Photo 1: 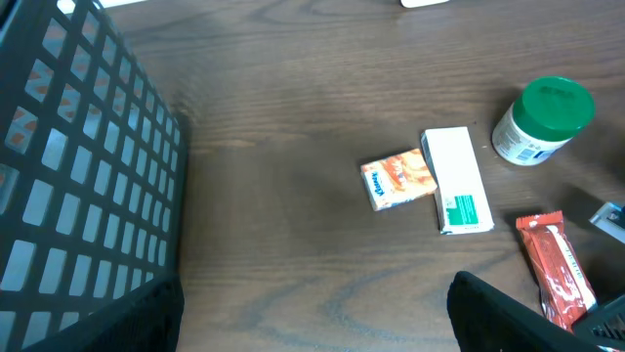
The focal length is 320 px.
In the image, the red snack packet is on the right.
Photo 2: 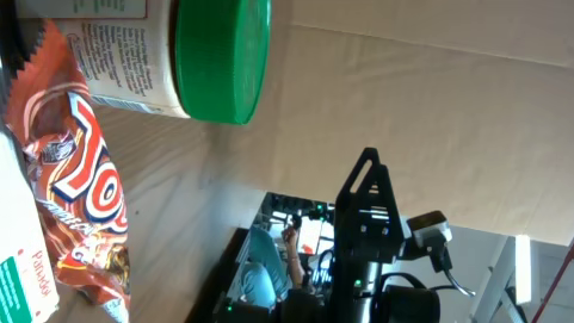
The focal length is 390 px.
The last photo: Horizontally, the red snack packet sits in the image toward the left.
